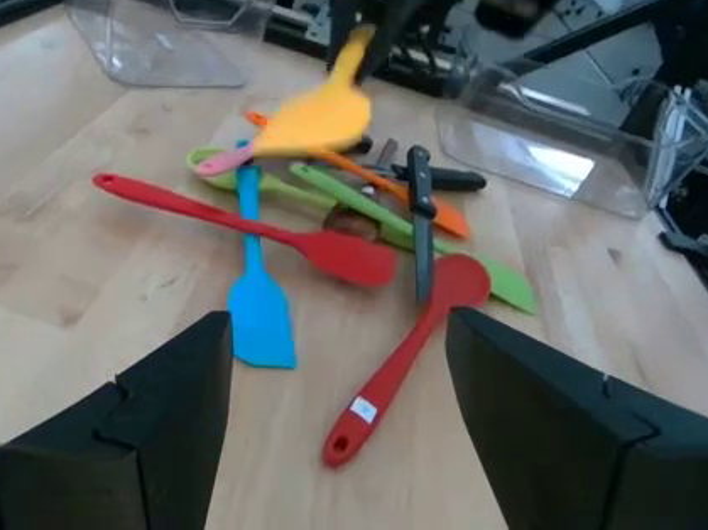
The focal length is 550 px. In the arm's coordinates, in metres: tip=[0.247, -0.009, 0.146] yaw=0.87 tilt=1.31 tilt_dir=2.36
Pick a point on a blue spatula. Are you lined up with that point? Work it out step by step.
Blue spatula: pixel (264, 341)
Going straight down, the gripper lands: below the picture
Error right in the picture ~ 0.022 m
Error up in the picture ~ 0.137 m
Picture right, in the arm's axes = (cos(yaw), sin(yaw)) = (cos(0.87), sin(0.87)) = (0.645, 0.764)
Picture up, in the arm's axes = (-sin(yaw), cos(yaw)) = (-0.764, 0.645)
Move = error right * picture right + error up * picture up = 0.022 * (0.645, 0.764) + 0.137 * (-0.764, 0.645) = (-0.090, 0.105) m
Target = tip + move = (0.247, -0.009) + (-0.090, 0.105) = (0.157, 0.096) m
Distance to move = sqrt((-0.090)**2 + 0.105**2) = 0.138 m
Lined up (within 0.02 m)? 0.138 >= 0.02, so no
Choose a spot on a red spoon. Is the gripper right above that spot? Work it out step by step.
Red spoon: pixel (350, 259)
Going straight down, the gripper lands: below the picture
Error right in the picture ~ 0.074 m
Error up in the picture ~ 0.207 m
Picture right, in the arm's axes = (cos(yaw), sin(yaw)) = (cos(0.87), sin(0.87)) = (0.645, 0.764)
Picture up, in the arm's axes = (-sin(yaw), cos(yaw)) = (-0.764, 0.645)
Move = error right * picture right + error up * picture up = 0.074 * (0.645, 0.764) + 0.207 * (-0.764, 0.645) = (-0.110, 0.190) m
Target = tip + move = (0.247, -0.009) + (-0.110, 0.190) = (0.137, 0.181) m
Distance to move = sqrt((-0.110)**2 + 0.190**2) = 0.220 m
Lined up (within 0.02 m)? 0.220 >= 0.02, so no
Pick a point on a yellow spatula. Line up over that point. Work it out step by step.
Yellow spatula: pixel (332, 107)
Going straight down, the gripper lands: below the picture
Error right in the picture ~ 0.022 m
Error up in the picture ~ 0.185 m
Picture right, in the arm's axes = (cos(yaw), sin(yaw)) = (cos(0.87), sin(0.87)) = (0.645, 0.764)
Picture up, in the arm's axes = (-sin(yaw), cos(yaw)) = (-0.764, 0.645)
Move = error right * picture right + error up * picture up = 0.022 * (0.645, 0.764) + 0.185 * (-0.764, 0.645) = (-0.127, 0.136) m
Target = tip + move = (0.247, -0.009) + (-0.127, 0.136) = (0.120, 0.127) m
Distance to move = sqrt((-0.127)**2 + 0.136**2) = 0.186 m
Lined up before the move (within 0.02 m)? 0.186 >= 0.02, so no
